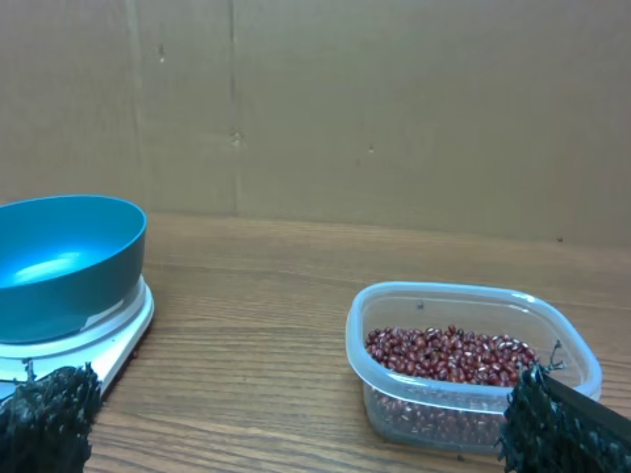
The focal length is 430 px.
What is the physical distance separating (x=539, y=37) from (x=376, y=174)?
0.833 ft

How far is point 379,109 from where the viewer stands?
0.566 meters

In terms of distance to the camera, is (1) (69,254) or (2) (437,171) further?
(2) (437,171)

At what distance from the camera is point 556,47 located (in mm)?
516

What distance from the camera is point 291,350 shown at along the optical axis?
0.380 meters

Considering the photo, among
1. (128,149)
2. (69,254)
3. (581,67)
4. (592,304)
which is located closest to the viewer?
(69,254)

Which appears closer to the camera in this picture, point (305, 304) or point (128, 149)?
point (305, 304)

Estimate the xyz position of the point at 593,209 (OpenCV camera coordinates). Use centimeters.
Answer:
(38.4, -3.7, 59.3)

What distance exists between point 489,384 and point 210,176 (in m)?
0.471

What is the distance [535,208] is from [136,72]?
583mm

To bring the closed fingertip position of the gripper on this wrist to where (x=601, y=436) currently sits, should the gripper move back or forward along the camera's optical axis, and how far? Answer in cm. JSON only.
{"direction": "back", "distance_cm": 2.6}

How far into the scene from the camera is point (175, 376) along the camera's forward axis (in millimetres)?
345

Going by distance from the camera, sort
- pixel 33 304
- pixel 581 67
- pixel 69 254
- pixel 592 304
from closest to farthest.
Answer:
pixel 33 304 < pixel 69 254 < pixel 592 304 < pixel 581 67

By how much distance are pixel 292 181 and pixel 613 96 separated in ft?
1.387

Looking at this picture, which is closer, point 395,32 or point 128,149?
point 395,32

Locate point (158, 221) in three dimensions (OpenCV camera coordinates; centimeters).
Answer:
(-22.9, -2.2, 61.7)

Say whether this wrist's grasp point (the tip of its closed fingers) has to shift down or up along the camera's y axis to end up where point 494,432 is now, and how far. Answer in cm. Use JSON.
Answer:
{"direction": "down", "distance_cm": 9.0}

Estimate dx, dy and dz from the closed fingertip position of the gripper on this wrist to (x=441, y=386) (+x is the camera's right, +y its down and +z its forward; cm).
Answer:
(7.5, 5.3, 15.3)

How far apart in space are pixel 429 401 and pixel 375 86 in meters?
0.422

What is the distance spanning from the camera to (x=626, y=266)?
550 mm

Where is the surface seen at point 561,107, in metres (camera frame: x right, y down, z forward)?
(0.312, -0.164, 0.542)

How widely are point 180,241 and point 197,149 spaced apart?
0.141 meters

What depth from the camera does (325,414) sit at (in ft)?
1.041

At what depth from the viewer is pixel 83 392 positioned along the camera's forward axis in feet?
0.288

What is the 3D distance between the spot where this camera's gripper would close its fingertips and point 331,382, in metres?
0.266

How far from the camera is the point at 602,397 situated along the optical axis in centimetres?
34.4

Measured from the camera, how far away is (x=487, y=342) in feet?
1.100
